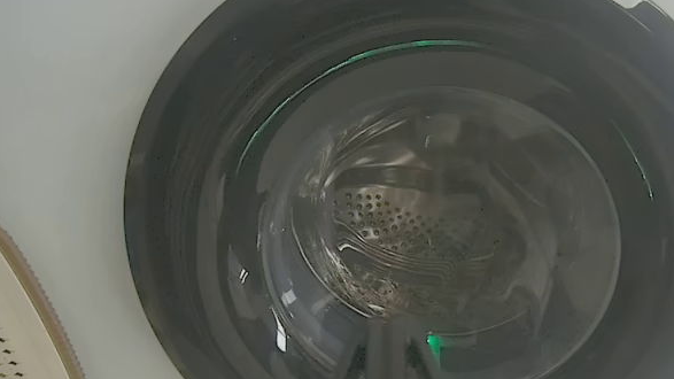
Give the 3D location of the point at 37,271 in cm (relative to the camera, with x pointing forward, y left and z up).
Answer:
(53.1, 26.7, -7.6)

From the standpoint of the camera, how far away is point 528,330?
48.5 centimetres

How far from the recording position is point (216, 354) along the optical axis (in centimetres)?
48.9

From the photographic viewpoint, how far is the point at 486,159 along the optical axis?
45.8 cm

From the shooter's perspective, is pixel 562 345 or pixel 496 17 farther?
pixel 562 345

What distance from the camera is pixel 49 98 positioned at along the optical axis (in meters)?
0.462

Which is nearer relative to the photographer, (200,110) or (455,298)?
(200,110)

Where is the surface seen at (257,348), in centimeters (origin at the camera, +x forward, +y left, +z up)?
(49.5, 6.9, -14.1)

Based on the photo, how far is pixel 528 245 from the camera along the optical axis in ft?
1.553

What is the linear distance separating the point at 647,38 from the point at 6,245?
0.481 m

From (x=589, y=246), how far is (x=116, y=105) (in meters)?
0.385

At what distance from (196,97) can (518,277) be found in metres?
0.301

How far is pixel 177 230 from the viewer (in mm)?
453

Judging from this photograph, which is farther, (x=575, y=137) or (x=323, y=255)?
(x=323, y=255)

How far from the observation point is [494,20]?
0.368 metres

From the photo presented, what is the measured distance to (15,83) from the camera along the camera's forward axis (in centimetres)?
46.2

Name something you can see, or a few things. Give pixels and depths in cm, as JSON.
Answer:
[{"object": "washing machine", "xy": [46, 130], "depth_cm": 47.3}]

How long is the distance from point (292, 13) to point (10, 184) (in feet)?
0.947
